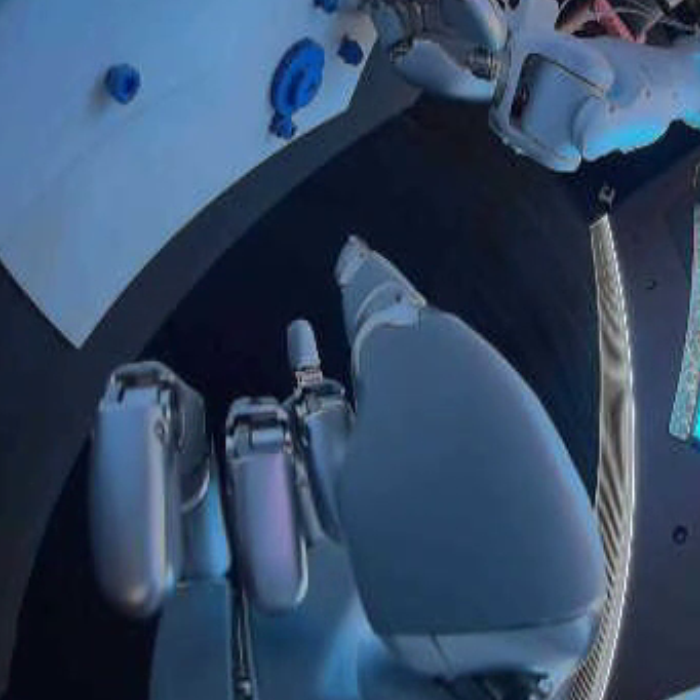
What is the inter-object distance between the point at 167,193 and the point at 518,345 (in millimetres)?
1125

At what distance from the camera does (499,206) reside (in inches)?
48.44

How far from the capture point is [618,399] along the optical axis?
1.01m

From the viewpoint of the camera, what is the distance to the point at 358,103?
1.244ft

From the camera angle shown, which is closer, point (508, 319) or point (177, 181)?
point (177, 181)

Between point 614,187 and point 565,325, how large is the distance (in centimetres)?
171.1

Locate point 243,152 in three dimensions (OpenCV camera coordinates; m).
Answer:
(-0.102, -0.147, 0.229)

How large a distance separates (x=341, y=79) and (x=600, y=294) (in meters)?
2.04

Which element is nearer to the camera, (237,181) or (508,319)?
(237,181)

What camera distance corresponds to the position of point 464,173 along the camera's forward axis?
120.8cm

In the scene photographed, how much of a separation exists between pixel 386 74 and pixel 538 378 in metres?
1.02

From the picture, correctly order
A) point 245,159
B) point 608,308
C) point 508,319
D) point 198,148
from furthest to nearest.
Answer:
point 608,308 → point 508,319 → point 245,159 → point 198,148

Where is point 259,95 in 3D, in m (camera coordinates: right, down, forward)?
(-0.079, -0.170, 0.193)

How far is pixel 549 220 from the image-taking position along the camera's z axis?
1.43 metres

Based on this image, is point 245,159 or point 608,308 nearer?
point 245,159

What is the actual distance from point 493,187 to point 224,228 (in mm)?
1453

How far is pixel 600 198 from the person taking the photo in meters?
1.73

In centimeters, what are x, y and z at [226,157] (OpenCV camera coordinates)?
(-11.0, -13.5, 21.3)

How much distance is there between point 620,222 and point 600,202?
0.31m

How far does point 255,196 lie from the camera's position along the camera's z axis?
0.32m

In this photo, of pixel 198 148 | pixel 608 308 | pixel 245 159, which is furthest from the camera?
pixel 608 308

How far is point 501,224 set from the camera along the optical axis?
3.878 feet

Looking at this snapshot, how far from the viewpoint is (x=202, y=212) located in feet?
0.80
